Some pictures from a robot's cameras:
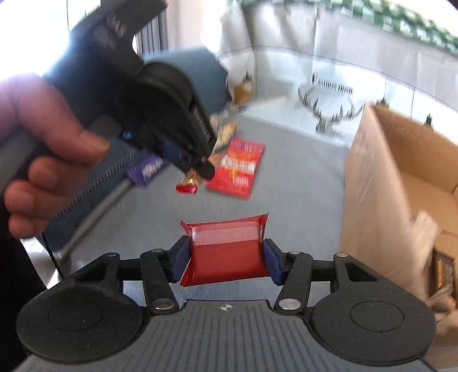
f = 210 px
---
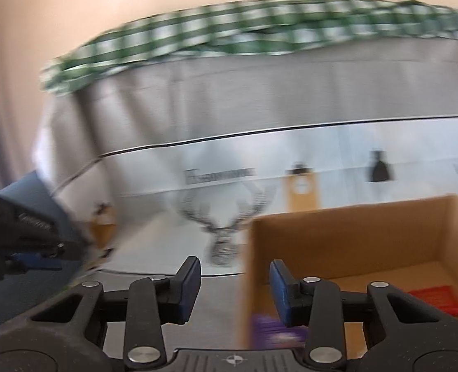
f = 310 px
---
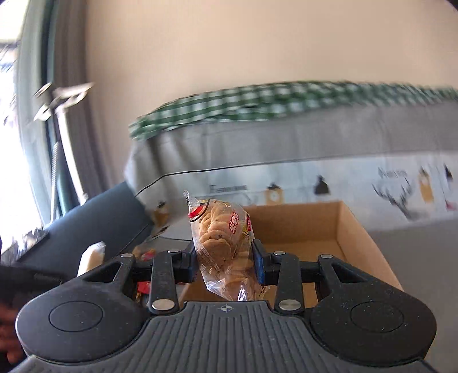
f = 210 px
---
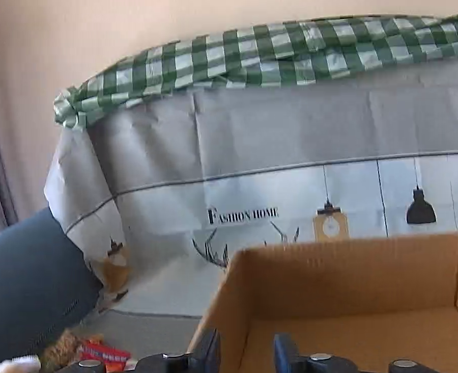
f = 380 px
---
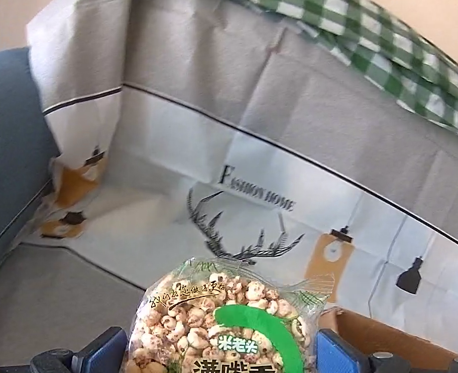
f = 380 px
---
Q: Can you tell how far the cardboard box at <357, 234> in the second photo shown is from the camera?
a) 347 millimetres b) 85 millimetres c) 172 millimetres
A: a) 347 millimetres
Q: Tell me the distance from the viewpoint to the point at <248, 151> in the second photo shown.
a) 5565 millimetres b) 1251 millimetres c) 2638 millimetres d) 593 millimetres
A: d) 593 millimetres
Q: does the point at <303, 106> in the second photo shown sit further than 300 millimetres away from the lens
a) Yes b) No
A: a) Yes
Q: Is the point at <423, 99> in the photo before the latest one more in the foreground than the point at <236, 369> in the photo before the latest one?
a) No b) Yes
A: a) No
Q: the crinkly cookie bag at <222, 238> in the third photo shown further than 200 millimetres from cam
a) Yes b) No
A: b) No
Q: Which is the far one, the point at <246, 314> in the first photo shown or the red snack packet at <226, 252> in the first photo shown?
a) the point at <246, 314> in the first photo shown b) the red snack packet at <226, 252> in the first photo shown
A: b) the red snack packet at <226, 252> in the first photo shown
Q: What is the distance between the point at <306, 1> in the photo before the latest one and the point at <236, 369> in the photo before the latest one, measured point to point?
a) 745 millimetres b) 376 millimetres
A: a) 745 millimetres
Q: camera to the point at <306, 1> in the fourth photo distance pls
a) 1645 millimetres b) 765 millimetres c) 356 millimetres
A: b) 765 millimetres
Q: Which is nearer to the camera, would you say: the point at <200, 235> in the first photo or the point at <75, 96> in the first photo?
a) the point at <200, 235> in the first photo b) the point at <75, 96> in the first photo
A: b) the point at <75, 96> in the first photo
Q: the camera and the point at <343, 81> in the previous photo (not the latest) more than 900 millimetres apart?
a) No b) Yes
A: a) No
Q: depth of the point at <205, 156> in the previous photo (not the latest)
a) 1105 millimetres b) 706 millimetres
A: b) 706 millimetres
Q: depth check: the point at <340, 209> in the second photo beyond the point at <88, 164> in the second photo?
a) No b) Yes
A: a) No
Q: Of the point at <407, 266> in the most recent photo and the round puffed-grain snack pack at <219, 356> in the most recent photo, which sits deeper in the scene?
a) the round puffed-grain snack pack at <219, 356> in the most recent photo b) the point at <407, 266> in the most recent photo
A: b) the point at <407, 266> in the most recent photo
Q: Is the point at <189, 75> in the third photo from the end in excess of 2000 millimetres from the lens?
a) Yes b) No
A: b) No
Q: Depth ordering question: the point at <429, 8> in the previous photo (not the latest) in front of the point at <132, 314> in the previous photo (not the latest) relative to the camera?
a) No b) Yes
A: a) No
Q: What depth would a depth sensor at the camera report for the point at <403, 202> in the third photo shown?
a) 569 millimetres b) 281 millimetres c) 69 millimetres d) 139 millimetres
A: a) 569 millimetres
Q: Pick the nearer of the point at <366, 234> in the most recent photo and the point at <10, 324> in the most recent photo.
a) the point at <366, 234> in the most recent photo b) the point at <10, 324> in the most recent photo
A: b) the point at <10, 324> in the most recent photo
